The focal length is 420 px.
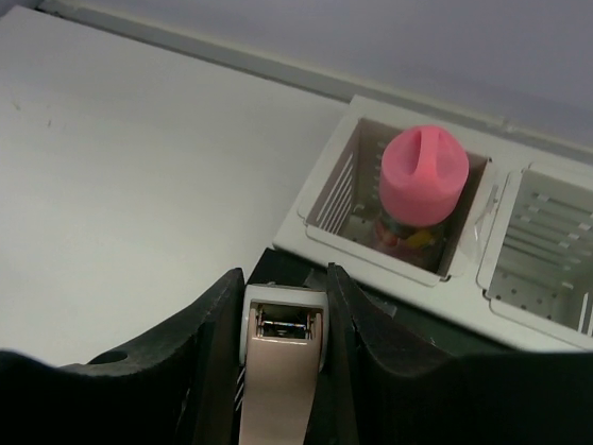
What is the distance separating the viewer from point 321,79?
1.451 feet

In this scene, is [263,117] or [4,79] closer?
[263,117]

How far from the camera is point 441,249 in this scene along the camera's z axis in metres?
0.229

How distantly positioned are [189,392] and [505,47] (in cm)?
36.0

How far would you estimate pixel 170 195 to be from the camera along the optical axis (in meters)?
0.382

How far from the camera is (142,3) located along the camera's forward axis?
1.592 ft

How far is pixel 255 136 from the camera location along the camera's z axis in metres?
0.402

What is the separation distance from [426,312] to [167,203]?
264mm

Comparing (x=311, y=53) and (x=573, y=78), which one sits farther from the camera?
(x=311, y=53)

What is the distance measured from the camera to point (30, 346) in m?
0.332

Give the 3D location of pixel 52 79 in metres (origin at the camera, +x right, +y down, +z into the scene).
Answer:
(-0.272, -0.160, 0.467)

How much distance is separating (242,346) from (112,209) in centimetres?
30.1

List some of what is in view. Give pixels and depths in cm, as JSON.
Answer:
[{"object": "pink tube", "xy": [424, 172], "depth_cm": 19.0}]

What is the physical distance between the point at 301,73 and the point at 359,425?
1.387ft

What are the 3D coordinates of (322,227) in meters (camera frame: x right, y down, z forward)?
(0.015, 0.003, 0.248)

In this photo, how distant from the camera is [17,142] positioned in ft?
1.407

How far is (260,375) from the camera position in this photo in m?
0.127

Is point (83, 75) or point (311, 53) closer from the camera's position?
point (311, 53)
